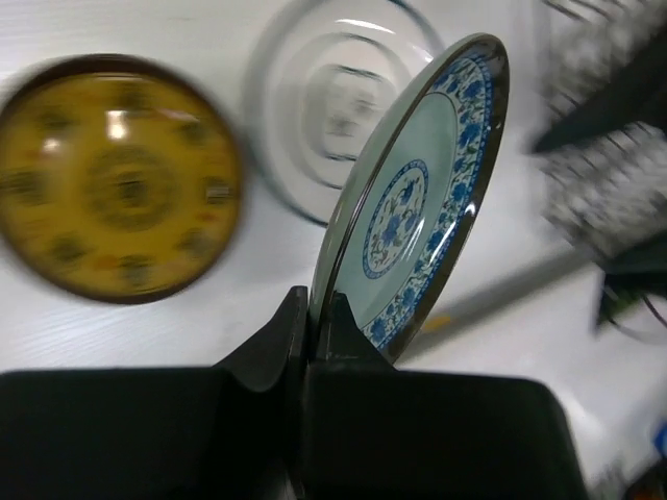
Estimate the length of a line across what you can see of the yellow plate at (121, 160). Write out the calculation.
Real size ≈ 15.1 cm
Edges: (120, 56), (120, 302)
Size in the image = 302 - 56 = 246 px
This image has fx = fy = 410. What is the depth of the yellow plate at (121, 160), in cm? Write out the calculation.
Distance from the camera = focal length · real size / size in the image = 410 · 15.1 / 246 = 25.2 cm
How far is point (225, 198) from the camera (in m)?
0.290
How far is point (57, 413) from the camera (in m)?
0.032
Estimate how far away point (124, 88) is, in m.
0.244
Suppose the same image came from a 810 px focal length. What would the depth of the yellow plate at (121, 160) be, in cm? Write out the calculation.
Distance from the camera = focal length · real size / size in the image = 810 · 15.1 / 246 = 49.7 cm
